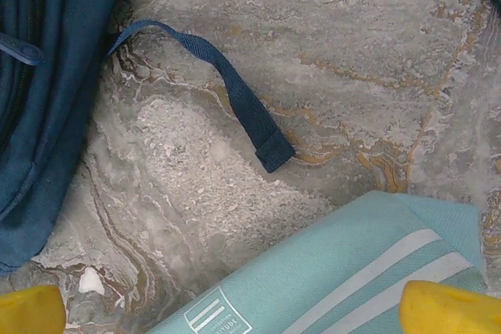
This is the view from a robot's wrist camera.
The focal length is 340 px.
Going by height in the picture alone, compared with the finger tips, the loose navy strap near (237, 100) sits higher.
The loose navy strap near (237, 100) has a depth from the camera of 8.0 inches.
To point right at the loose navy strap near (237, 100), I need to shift 0.1 inches to the right and 0.8 inches up.
